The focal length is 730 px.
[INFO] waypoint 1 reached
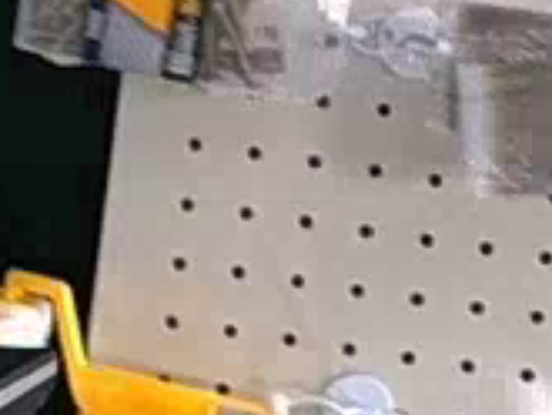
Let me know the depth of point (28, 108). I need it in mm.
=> ~382 mm
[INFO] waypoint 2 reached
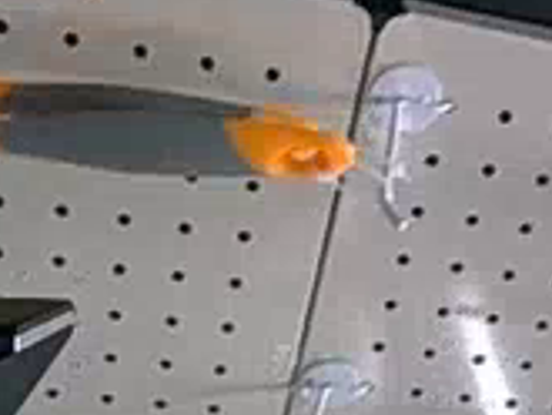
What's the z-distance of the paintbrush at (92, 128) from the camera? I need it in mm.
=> ~242 mm
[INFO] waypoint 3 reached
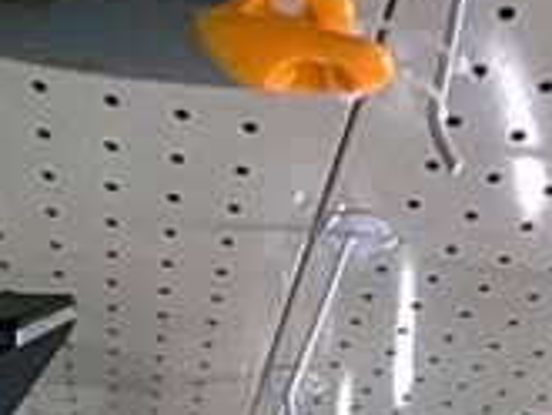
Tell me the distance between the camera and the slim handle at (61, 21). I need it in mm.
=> ~160 mm
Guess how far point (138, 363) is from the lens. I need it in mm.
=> ~512 mm
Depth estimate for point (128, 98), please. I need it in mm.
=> ~311 mm
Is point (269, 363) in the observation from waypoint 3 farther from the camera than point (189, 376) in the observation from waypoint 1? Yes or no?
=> yes
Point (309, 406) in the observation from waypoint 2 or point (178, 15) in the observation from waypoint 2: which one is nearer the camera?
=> point (178, 15) in the observation from waypoint 2
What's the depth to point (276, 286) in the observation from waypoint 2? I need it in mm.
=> ~387 mm
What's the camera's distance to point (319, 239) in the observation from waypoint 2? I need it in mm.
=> ~371 mm
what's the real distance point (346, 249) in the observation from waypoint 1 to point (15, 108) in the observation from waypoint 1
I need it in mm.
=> ~181 mm
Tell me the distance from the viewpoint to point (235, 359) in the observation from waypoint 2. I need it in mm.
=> ~412 mm
